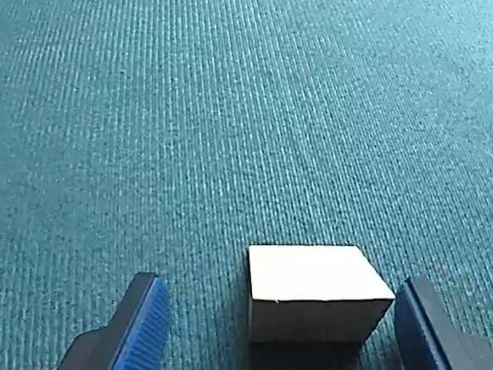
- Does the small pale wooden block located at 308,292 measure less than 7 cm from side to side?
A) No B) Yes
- B) Yes
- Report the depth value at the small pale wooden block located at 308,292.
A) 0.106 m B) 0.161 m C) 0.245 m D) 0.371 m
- A) 0.106 m
